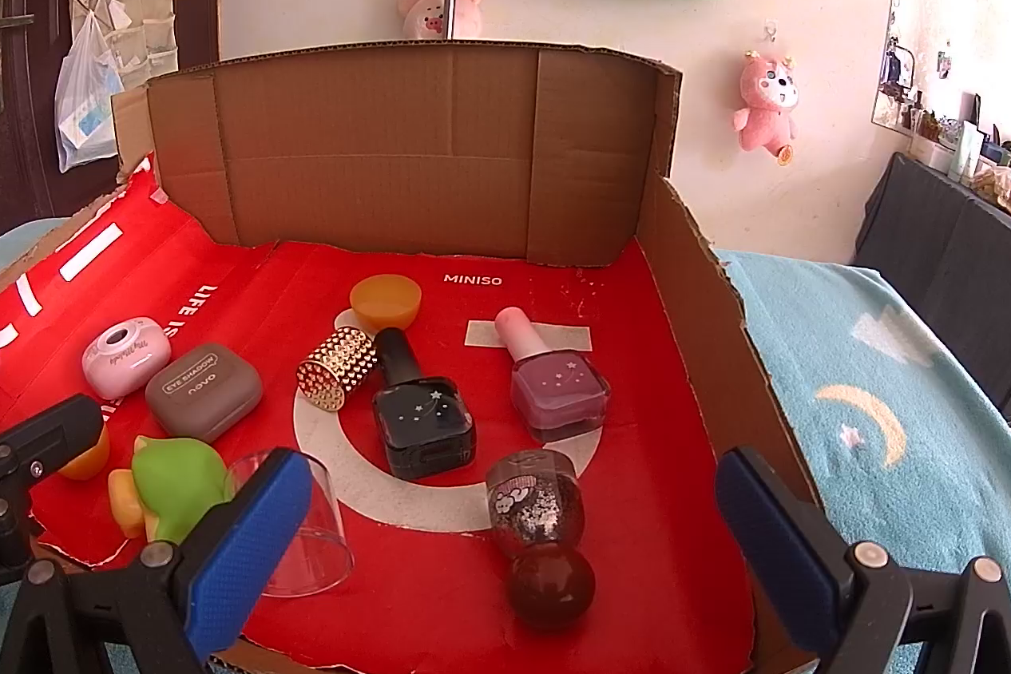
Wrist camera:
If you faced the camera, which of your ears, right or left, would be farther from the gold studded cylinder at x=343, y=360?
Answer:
left
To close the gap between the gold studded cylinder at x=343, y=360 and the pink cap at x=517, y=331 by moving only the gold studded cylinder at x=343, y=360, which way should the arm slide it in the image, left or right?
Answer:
right
